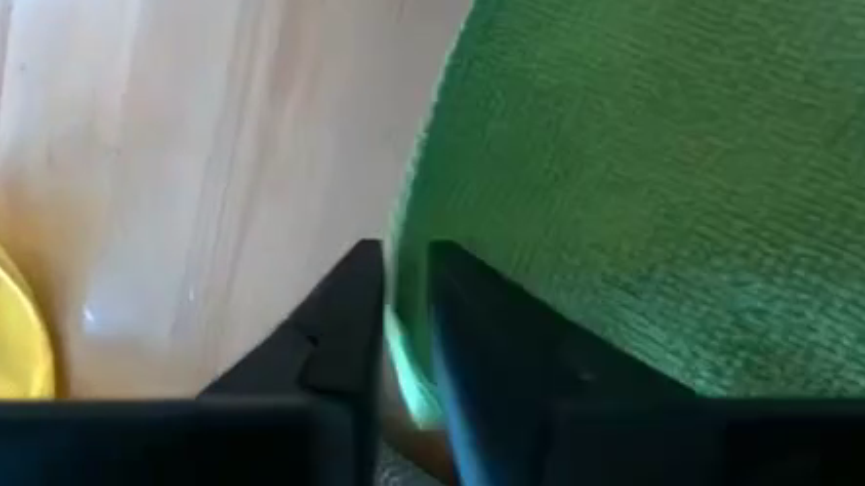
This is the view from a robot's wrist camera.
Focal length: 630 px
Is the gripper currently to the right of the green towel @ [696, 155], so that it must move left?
No.
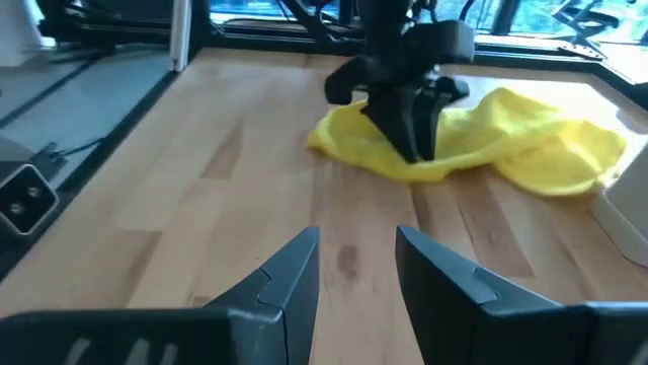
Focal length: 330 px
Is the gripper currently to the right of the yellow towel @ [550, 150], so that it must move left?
No.
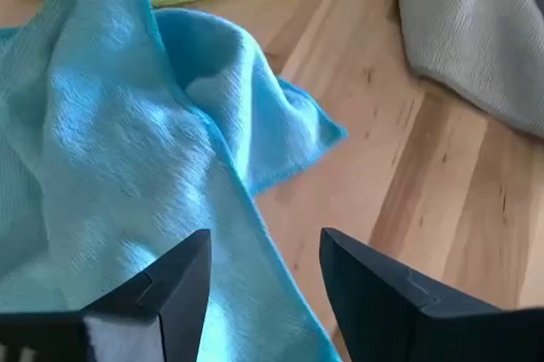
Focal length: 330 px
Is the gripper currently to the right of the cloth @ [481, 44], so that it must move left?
No.
